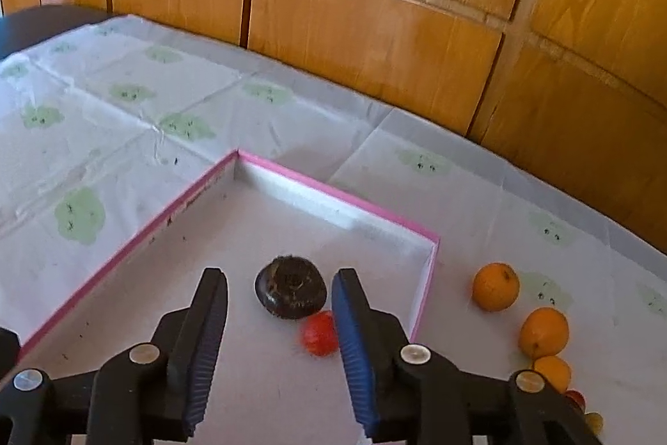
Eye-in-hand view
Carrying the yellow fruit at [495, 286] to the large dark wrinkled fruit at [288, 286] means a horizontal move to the left in the frame.
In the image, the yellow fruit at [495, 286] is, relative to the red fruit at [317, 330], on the right.
